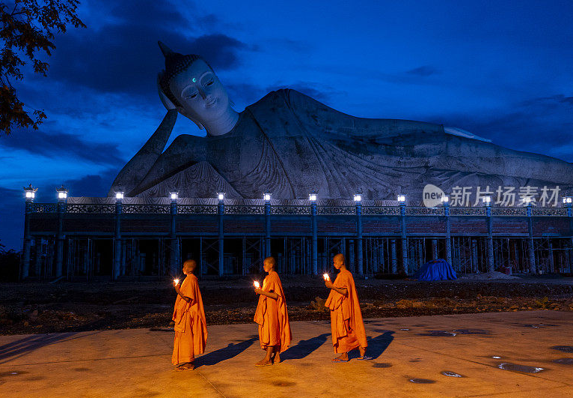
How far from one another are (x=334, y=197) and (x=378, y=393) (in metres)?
28.5

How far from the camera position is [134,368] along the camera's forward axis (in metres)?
6.11

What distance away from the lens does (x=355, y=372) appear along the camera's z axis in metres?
5.76

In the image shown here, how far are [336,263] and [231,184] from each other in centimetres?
2737

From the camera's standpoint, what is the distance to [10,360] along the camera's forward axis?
6.62m

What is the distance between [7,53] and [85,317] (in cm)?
695

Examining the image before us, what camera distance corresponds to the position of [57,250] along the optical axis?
88.8 ft

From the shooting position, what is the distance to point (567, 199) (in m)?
32.3

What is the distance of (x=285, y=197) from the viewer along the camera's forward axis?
32970mm

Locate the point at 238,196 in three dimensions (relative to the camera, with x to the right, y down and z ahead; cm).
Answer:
(-333, -21, 3315)

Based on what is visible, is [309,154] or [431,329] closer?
[431,329]

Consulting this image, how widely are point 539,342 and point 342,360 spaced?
3395mm

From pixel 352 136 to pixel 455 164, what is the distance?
7572 millimetres

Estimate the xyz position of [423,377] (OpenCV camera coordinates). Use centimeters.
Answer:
(155, 201, 542)

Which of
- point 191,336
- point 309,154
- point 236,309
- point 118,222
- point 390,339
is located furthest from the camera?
point 309,154

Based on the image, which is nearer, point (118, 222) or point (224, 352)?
point (224, 352)

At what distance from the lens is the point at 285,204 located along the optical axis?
30254mm

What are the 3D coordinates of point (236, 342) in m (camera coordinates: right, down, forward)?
(-0.83, 2.39, 8.01)

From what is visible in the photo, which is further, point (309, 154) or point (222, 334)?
point (309, 154)

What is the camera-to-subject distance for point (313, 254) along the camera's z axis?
95.0 feet

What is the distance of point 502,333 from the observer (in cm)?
856

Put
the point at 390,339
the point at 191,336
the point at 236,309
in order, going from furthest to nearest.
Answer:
the point at 236,309
the point at 390,339
the point at 191,336

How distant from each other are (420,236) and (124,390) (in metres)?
27.8
